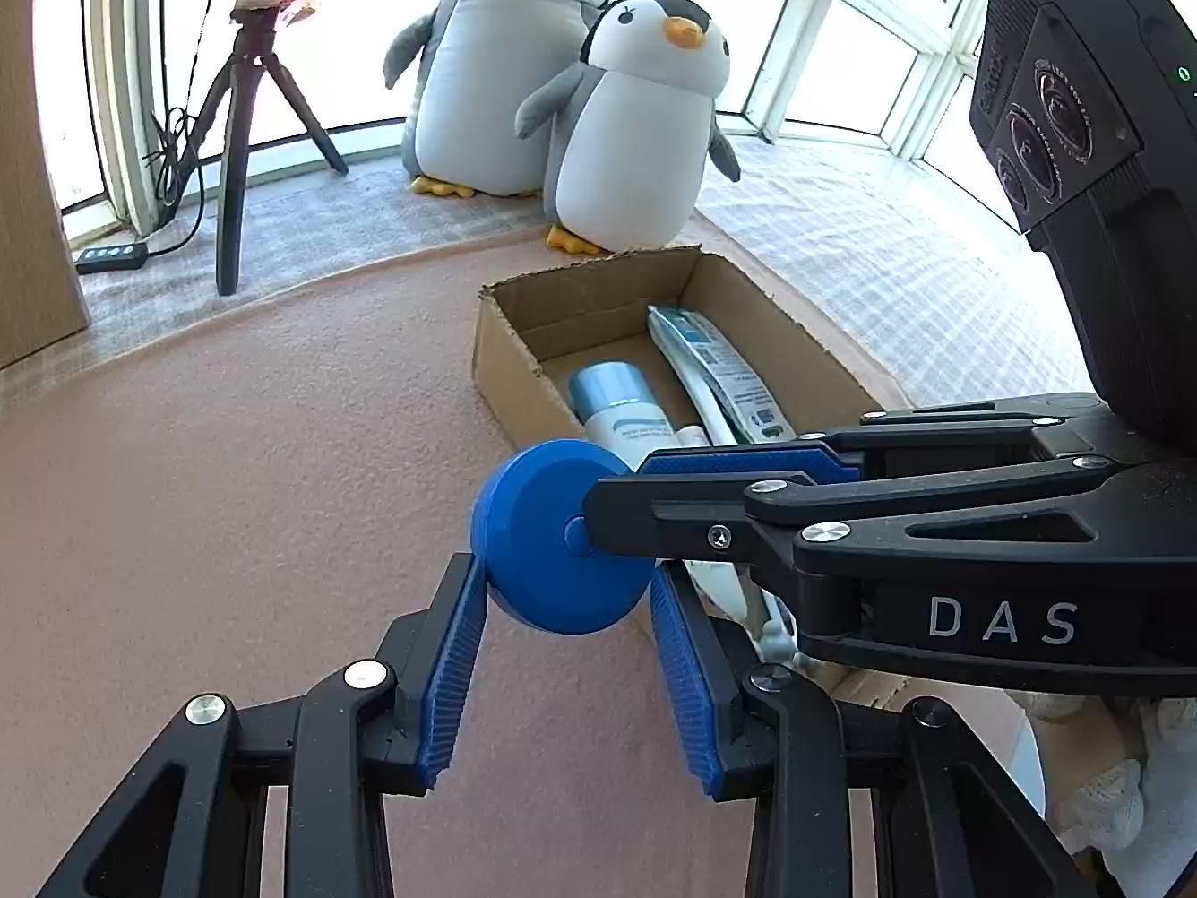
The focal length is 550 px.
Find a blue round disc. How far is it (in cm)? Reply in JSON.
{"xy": [547, 579], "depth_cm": 12.2}
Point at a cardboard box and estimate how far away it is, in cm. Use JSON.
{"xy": [547, 324], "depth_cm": 30.9}
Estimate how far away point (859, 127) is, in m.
1.091
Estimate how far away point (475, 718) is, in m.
0.194
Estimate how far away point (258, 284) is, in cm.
32.6
